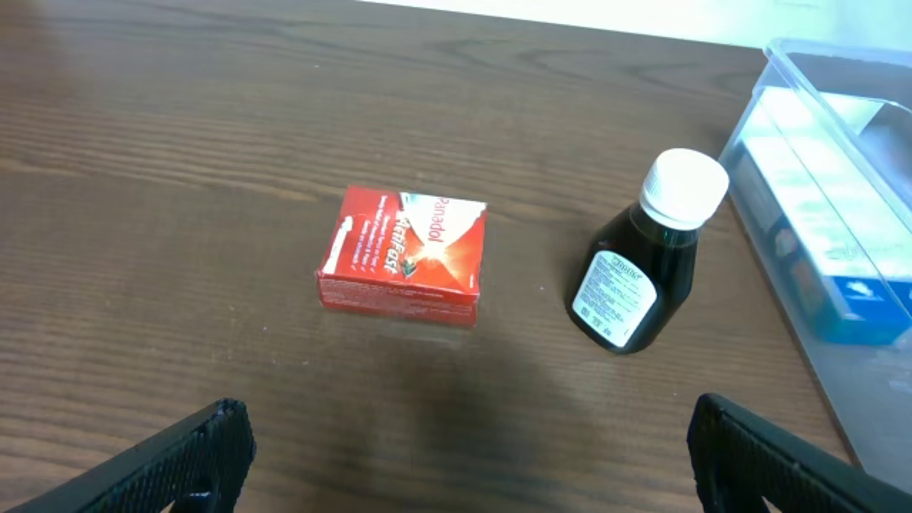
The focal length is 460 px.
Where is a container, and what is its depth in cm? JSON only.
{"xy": [815, 158], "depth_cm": 28.6}
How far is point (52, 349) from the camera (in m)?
0.228
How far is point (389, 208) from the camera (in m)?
0.268
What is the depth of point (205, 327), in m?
0.244
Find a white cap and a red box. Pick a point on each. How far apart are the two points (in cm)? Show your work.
White cap: pixel (686, 185), depth: about 18.3 cm
Red box: pixel (401, 270), depth: about 24.2 cm
Difference in the image plane: about 12.5 cm
Depth difference = 24.2 - 18.3 = 5.9 cm
Distance = sqrt(difference in the image plane^2 + depth difference^2) = sqrt(12.5^2 + 5.9^2) = 13.8 cm
